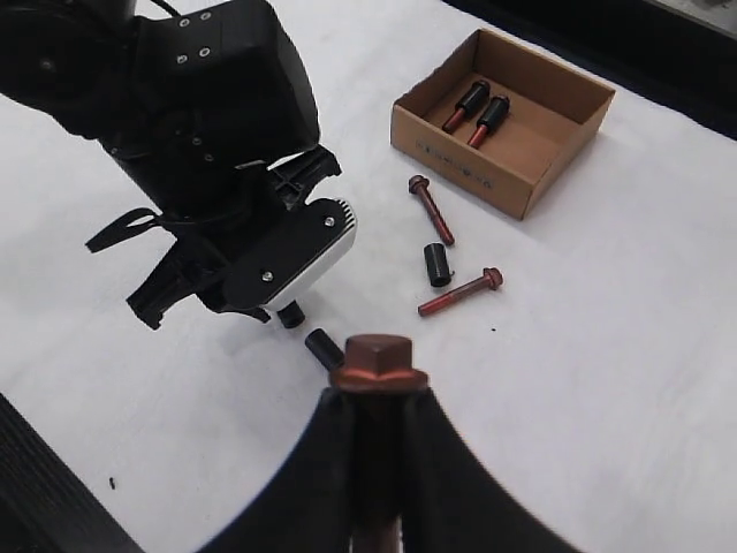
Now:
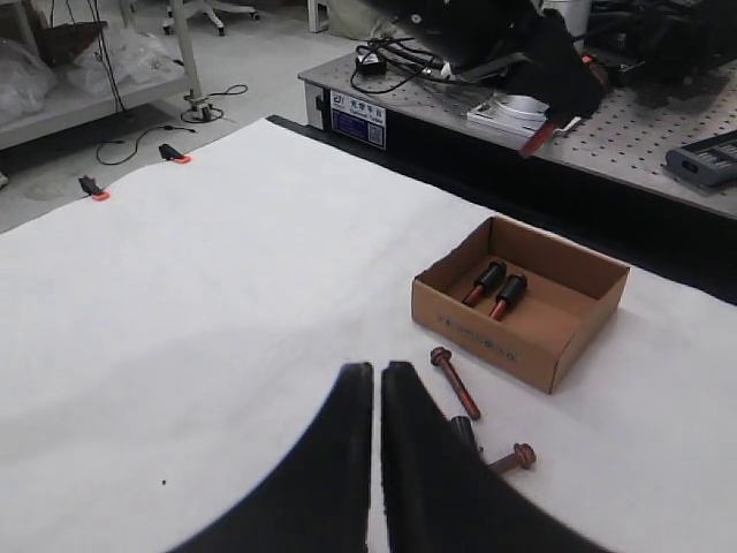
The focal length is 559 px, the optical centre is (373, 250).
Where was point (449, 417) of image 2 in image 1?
[425, 244]
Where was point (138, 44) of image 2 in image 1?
out of view
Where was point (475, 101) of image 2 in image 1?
out of view
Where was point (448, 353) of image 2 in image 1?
[426, 181]
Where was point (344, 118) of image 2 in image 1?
out of view
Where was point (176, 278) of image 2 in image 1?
hidden
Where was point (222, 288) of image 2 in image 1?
hidden
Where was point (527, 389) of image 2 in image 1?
[501, 216]
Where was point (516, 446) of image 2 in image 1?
[485, 270]
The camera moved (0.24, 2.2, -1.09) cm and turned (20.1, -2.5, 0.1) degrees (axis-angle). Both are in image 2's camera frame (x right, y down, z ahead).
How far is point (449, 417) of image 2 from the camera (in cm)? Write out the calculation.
Match in image 1: (425, 244)
Lens distortion: small
Corrected for the turn = (425, 244) rotated by (-20.1, 2.5, -0.1) degrees = (454, 448)
Parallax in y = 448 - 417 = 31 px
Pixels from centre = 448 - 250 = 198 px
Depth = (focal length × move down - pixels from centre × move ahead) / parallax = (559 × 2.2 - 198 × (-1.09)) / 31 = (1229.8 - (-215.82)) / 31 = 1445.62 / 31 = 46.6 cm
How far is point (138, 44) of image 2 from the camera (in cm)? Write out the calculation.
Match in image 1: out of view, so can't triangulate
Depth ≈ 262.3 cm
